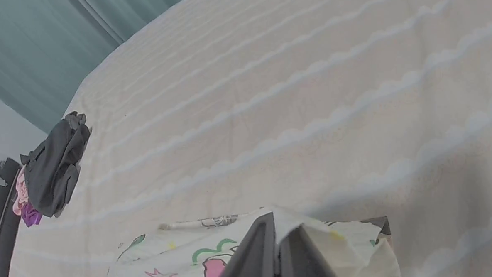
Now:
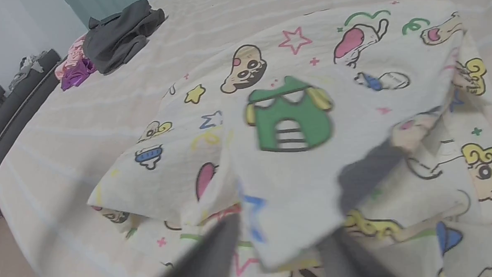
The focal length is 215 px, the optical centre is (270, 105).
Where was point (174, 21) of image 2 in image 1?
[96, 140]
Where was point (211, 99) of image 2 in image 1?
out of view
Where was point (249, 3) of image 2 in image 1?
[155, 116]
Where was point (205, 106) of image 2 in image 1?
out of view
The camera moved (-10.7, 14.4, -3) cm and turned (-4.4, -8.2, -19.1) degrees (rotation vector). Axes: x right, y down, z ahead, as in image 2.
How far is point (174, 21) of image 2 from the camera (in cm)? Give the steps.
Same point in image 1: (96, 140)
Lens distortion: too large to triangulate
Depth ≈ 53.9 cm
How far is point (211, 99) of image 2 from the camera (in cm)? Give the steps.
Same point in image 1: out of view, so can't triangulate
Depth ≈ 19.1 cm
